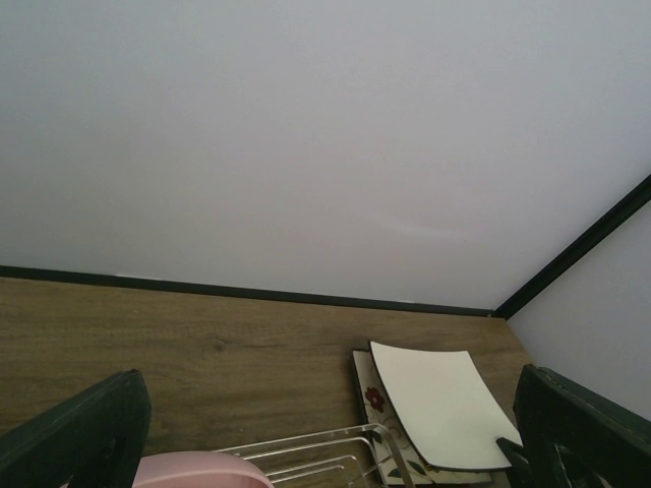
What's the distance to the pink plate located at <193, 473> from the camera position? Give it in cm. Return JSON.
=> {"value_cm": 24.7}
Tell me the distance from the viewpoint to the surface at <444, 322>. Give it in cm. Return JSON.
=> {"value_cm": 85.8}
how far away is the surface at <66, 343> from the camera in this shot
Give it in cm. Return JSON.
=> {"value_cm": 46.6}
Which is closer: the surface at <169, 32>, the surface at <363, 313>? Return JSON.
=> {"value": "surface at <169, 32>"}
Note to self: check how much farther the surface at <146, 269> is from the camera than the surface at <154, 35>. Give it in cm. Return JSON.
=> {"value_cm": 20.6}
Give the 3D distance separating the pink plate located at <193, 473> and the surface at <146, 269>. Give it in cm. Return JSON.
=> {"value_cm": 40.4}
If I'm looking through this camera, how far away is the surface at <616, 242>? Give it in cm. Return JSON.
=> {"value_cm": 84.9}
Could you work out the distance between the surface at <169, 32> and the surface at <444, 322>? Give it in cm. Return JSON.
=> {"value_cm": 72.5}
